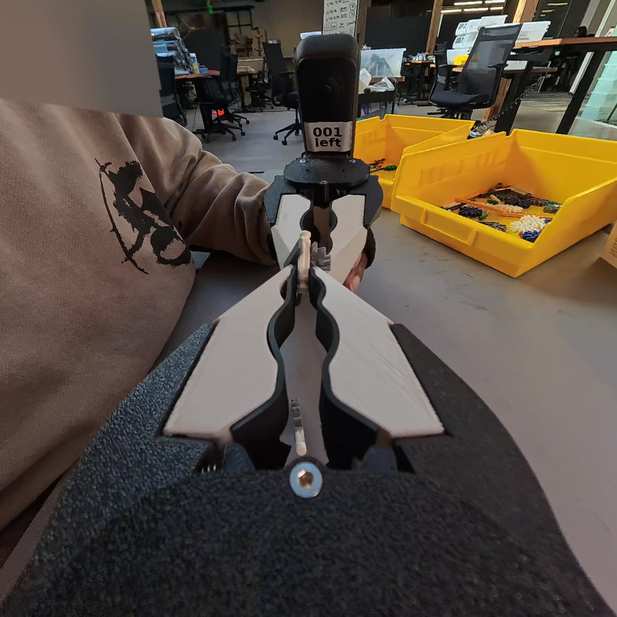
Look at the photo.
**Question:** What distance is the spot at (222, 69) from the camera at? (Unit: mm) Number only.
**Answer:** 3880

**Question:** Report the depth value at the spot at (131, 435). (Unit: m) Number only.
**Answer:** 0.063

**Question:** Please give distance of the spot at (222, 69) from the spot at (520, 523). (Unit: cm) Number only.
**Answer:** 527.9

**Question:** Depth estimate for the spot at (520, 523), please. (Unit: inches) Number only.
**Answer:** 2.0

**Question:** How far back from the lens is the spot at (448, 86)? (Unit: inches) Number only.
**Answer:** 135.2

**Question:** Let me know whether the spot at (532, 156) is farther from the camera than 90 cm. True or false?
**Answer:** False

